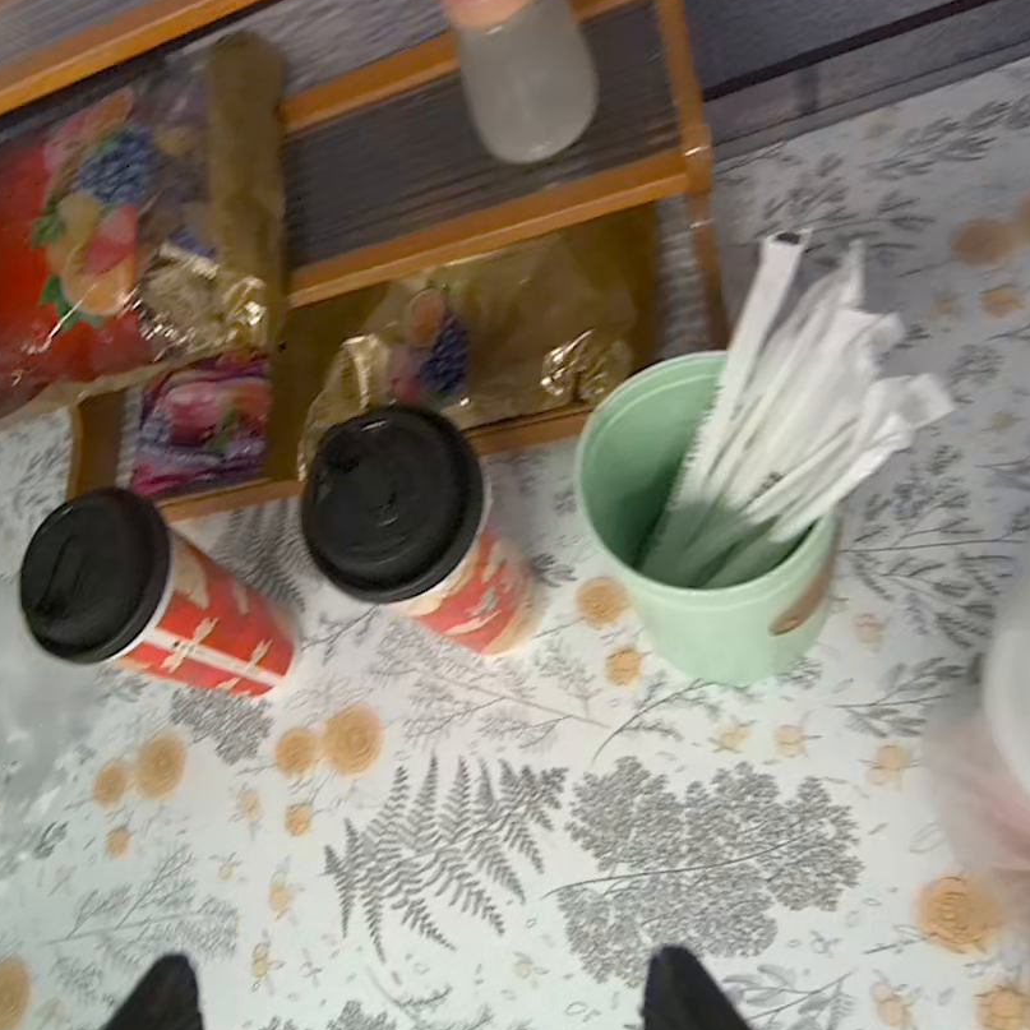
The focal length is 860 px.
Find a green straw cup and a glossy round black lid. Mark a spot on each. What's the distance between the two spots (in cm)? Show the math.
Green straw cup: pixel (735, 634), depth ≈ 38.3 cm
Glossy round black lid: pixel (395, 480), depth ≈ 38.0 cm
Difference across the image ≈ 16.5 cm
Depth difference = 38.3 - 38.0 = 0.3 cm
Straight-line distance = sqrt(difference across the image^2 + depth difference^2) = sqrt(16.5^2 + 0.3^2) = 16.5 cm
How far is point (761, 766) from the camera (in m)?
0.451
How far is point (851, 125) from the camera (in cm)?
55.8
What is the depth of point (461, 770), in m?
0.510
